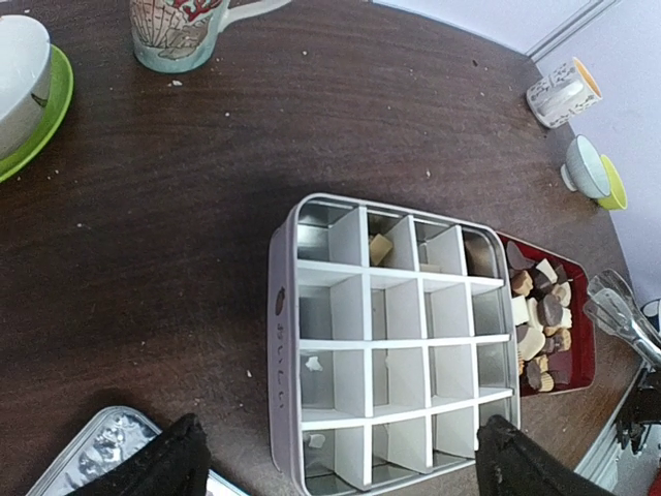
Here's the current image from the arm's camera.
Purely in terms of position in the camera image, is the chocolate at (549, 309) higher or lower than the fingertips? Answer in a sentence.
The chocolate at (549, 309) is higher in the camera image.
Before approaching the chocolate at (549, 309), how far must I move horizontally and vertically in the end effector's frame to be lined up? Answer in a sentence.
The sideways and vertical offset from the gripper's axis to the chocolate at (549, 309) is 22 cm right and 10 cm down.
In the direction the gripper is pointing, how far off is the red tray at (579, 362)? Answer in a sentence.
Measured along the approach axis, the fingertips are short of the red tray at (579, 362) by 23 cm.
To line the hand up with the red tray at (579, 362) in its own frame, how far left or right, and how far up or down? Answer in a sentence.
To line the gripper up with the red tray at (579, 362) in its own frame, it should move 32 cm right and 20 cm down.
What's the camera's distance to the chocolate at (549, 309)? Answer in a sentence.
The chocolate at (549, 309) is at a depth of 32 cm.
